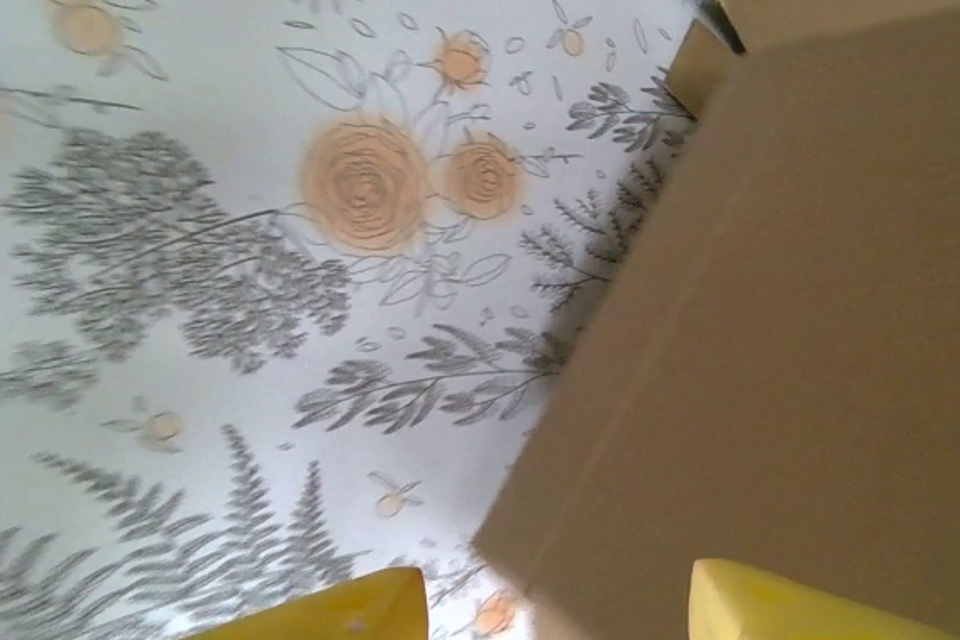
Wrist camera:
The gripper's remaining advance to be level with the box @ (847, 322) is 7.4 cm.
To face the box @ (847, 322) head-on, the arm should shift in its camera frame up.
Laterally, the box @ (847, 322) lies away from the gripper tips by 6.9 cm to the right.
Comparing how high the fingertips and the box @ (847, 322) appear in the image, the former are lower.
